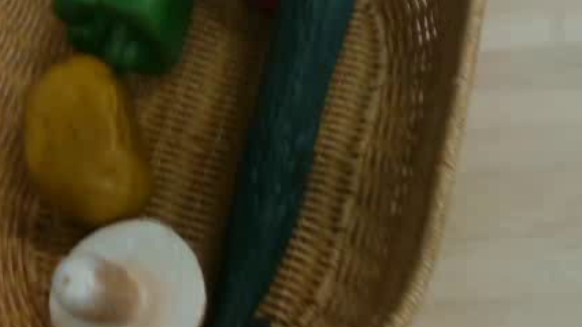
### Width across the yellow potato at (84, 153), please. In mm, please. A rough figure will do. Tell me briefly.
54 millimetres or so.

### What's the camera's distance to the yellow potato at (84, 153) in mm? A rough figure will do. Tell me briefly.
Estimated at 408 millimetres.

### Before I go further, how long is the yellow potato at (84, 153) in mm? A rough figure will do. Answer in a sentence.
It measures roughly 87 millimetres.

